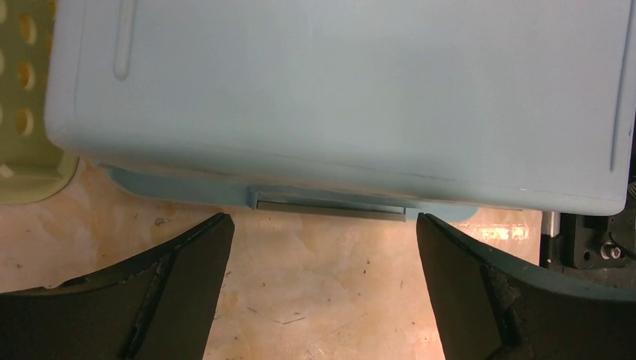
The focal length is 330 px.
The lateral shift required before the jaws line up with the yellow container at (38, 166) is 0.10 meters to the left.
